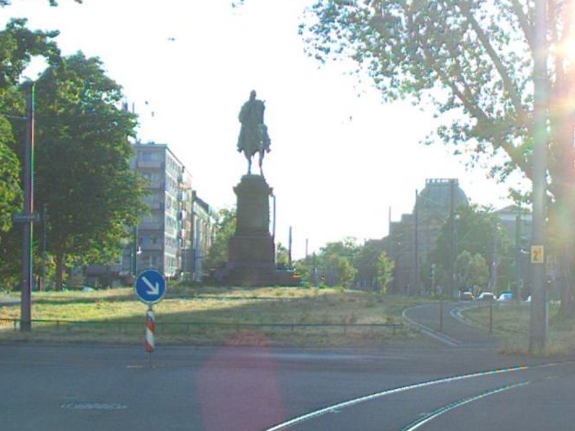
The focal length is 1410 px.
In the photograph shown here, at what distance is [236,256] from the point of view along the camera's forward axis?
78423 millimetres

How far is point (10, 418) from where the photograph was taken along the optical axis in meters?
16.1

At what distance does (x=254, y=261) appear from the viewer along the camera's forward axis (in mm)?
78365

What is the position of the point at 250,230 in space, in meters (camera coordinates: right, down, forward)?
(-2.01, 0.82, 78.90)

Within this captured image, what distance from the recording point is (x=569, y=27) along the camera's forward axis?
55.9m

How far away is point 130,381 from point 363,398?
4209 millimetres

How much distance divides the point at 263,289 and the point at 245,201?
23.0 feet

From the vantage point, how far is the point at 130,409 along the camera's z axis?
1711cm

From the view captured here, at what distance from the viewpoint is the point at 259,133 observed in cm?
7985

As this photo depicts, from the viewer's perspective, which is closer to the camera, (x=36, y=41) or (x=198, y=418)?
(x=198, y=418)

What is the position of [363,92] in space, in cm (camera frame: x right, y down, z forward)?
(226, -345, 4169)

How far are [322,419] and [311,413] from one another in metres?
0.73

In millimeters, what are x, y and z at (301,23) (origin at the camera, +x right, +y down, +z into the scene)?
(455, -5522, 42833)

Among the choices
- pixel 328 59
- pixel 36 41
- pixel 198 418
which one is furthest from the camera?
pixel 36 41

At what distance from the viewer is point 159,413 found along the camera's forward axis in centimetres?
1681

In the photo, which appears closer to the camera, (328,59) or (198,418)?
(198,418)

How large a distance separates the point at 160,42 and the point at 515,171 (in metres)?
32.8

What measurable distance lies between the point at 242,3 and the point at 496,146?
933 cm

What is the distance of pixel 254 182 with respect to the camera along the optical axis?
79.2 metres

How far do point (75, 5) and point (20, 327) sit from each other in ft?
47.4

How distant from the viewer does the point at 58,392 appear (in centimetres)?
1980

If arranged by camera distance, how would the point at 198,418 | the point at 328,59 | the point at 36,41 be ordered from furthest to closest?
1. the point at 36,41
2. the point at 328,59
3. the point at 198,418
